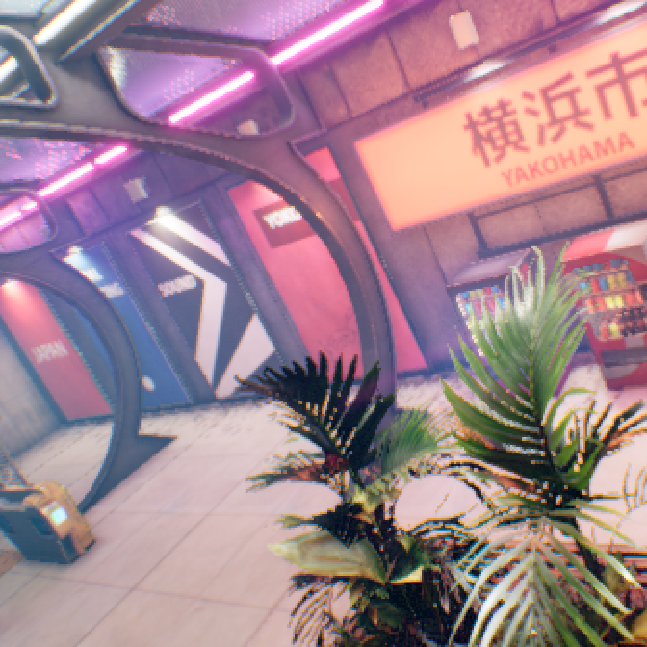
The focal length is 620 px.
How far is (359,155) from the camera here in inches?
380

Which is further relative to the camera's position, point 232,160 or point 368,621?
point 232,160

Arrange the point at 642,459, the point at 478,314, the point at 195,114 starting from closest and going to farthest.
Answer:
the point at 642,459
the point at 478,314
the point at 195,114

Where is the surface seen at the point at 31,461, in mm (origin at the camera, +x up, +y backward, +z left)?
(-3635, -19215, 7727)

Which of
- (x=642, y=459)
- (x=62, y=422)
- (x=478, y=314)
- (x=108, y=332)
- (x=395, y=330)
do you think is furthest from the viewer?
(x=62, y=422)

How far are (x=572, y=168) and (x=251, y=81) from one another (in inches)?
195

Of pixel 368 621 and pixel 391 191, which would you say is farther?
pixel 391 191

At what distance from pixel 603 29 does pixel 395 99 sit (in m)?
3.24

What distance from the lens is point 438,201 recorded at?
921cm

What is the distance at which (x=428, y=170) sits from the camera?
9.05 m

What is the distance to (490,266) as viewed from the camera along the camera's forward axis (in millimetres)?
8885

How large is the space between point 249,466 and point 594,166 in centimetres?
790

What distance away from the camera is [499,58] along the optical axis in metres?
7.76

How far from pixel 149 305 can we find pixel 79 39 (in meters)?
9.48

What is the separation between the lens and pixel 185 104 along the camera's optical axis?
34.0 ft

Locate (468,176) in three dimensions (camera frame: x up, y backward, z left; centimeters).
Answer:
(219, -869, -216)

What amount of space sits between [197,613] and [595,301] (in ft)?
21.3

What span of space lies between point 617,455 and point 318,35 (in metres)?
6.61

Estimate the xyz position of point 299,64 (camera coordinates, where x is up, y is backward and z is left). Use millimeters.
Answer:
(3654, -8554, 300)

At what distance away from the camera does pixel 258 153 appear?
8444 mm

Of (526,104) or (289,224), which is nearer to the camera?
(526,104)

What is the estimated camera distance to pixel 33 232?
16.8m

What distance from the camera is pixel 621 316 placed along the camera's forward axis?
7717 mm
